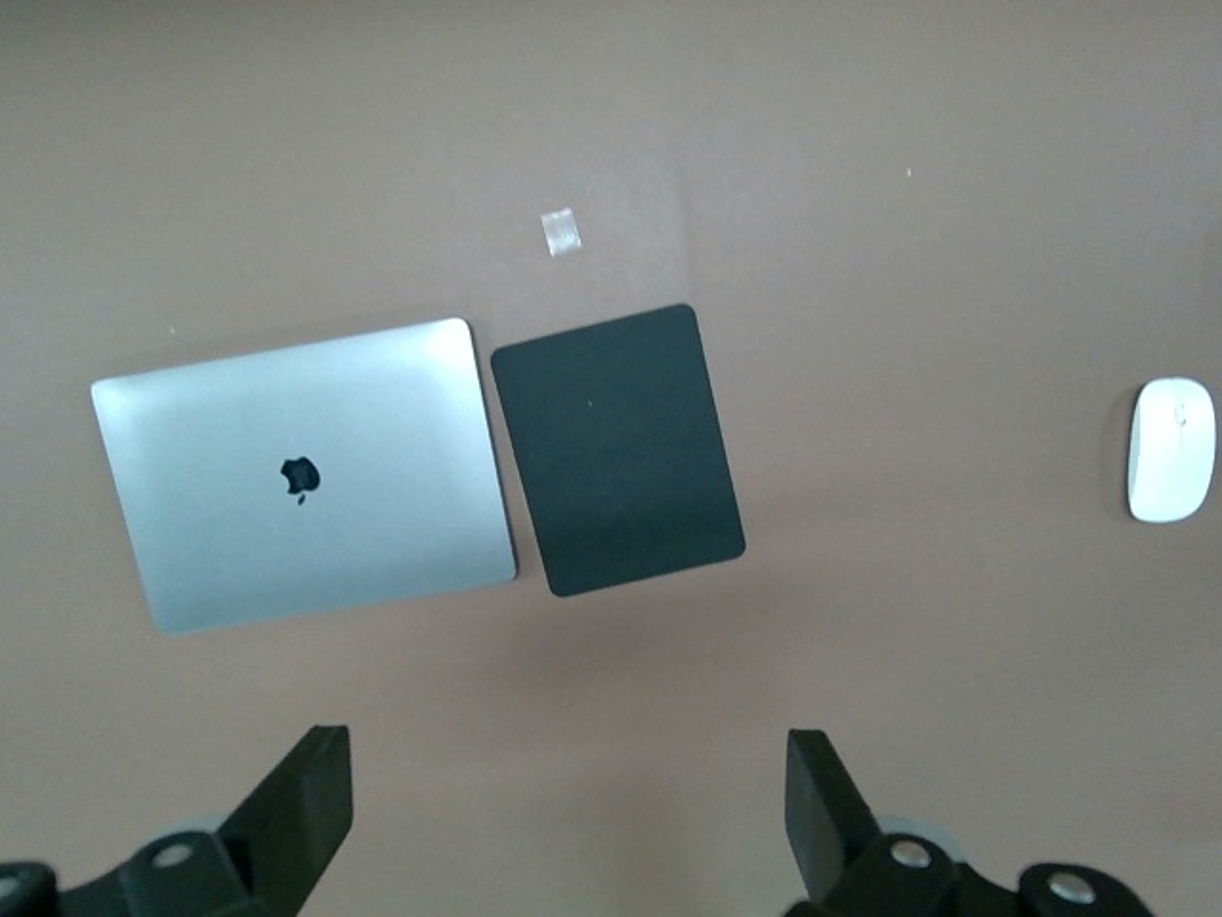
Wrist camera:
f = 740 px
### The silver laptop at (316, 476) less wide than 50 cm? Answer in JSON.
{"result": true}

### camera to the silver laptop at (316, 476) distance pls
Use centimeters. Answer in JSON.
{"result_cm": 58.1}

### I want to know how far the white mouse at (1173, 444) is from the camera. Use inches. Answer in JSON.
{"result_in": 22.1}

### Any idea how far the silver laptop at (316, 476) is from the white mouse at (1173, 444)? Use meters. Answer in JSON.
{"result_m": 0.664}

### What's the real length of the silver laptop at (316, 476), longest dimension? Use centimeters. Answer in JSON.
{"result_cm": 30.2}

